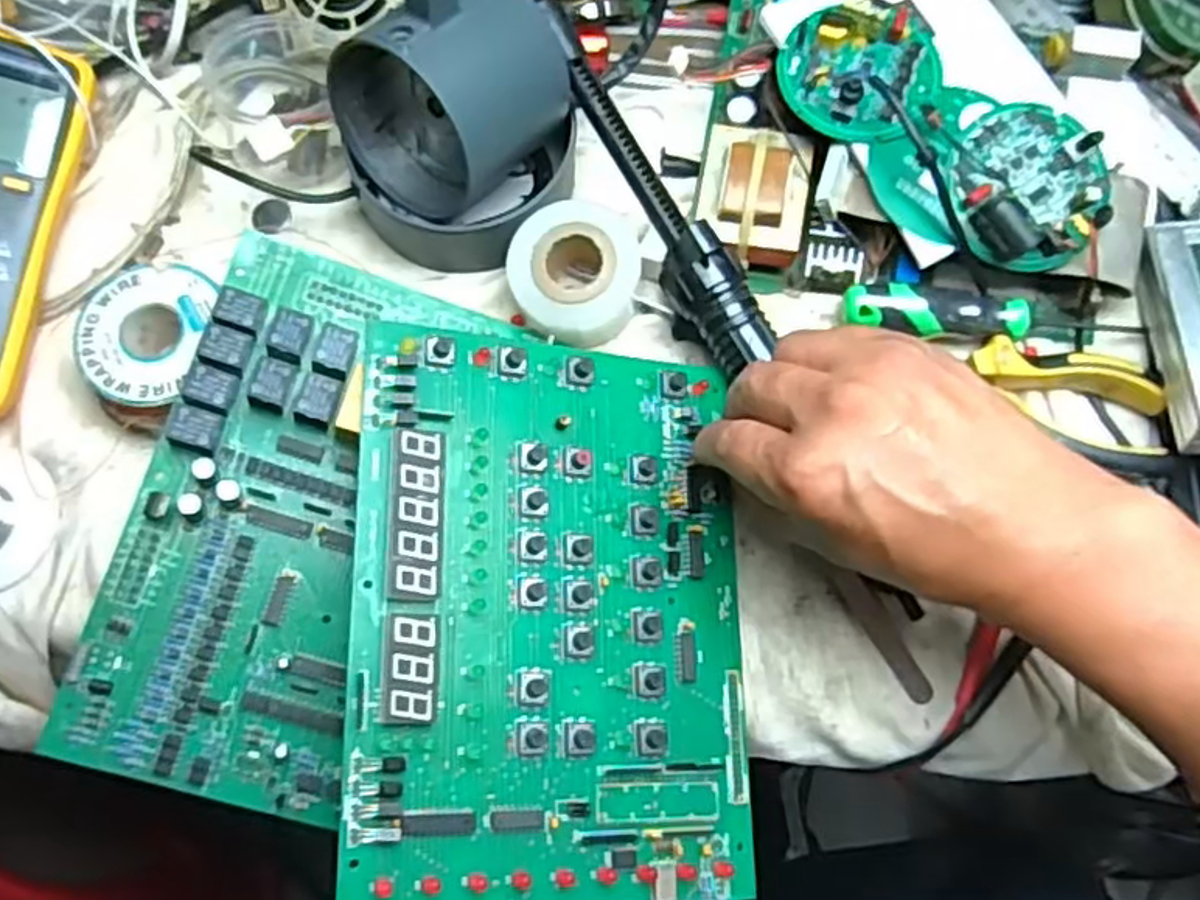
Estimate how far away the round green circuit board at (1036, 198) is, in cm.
40.1
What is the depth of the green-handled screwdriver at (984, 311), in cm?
41.6
